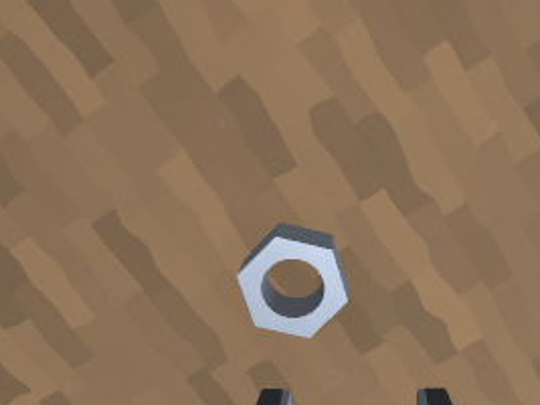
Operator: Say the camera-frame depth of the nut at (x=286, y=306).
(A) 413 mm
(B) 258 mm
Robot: B
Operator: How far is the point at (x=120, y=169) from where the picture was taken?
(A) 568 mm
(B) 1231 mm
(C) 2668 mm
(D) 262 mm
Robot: D
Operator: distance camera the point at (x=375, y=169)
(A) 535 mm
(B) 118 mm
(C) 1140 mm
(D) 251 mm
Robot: D
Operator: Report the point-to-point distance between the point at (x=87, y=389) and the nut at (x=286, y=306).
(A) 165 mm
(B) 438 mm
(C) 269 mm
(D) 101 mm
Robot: D
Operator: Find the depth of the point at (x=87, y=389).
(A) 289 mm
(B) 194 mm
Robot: A
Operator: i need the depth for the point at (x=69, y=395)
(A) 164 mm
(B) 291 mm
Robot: B
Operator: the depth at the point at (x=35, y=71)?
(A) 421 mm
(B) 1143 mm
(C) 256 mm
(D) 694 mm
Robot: C
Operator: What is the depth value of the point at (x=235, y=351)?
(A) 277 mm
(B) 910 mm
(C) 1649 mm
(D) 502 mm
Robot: A
